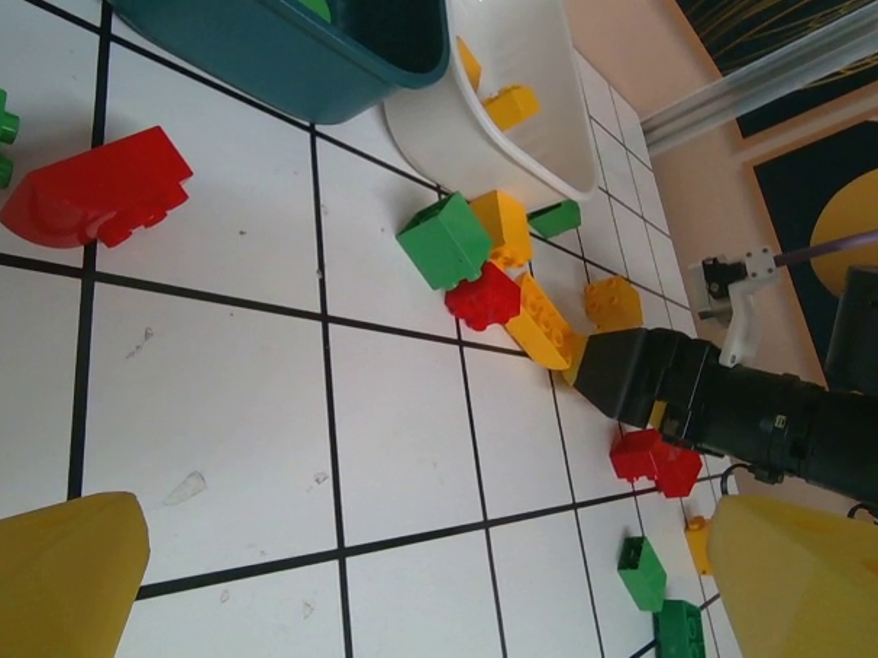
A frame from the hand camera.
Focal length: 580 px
In the photo, the red lego at pixel column 96, row 192 is found to the left of the gripper.
For pointing at the red lego at pixel column 96, row 192, the required shift in the wrist image is up.
Along the tool axis, the red lego at pixel column 96, row 192 sits beyond the tool tip by 9.6 cm.
